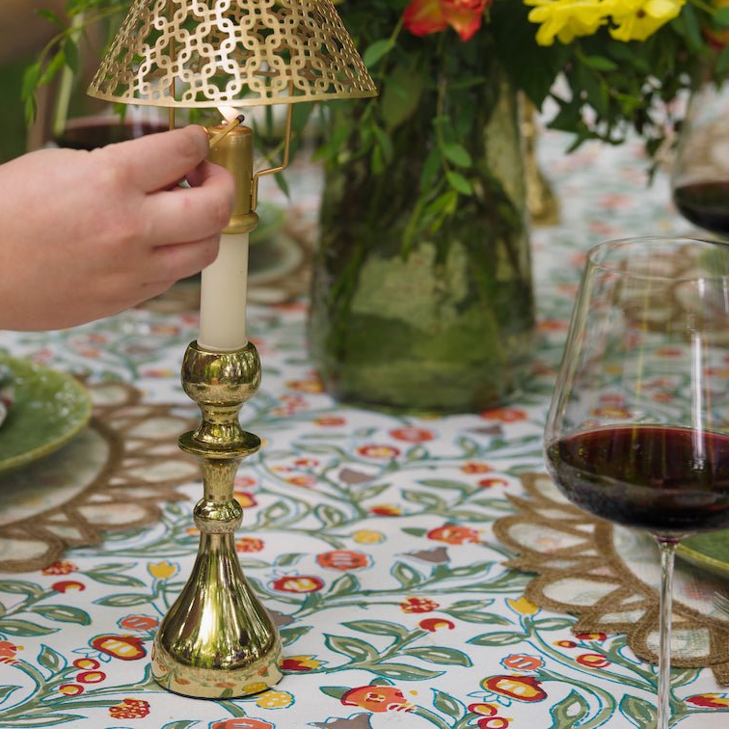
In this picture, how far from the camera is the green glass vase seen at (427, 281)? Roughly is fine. The depth is 4 feet.
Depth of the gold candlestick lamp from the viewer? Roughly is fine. Its depth is about 3 feet.
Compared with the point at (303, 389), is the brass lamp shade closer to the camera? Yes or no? yes
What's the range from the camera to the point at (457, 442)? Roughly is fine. Around 4 feet.
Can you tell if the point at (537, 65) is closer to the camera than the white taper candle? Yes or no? no
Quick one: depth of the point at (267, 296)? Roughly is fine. It's 5 feet away.
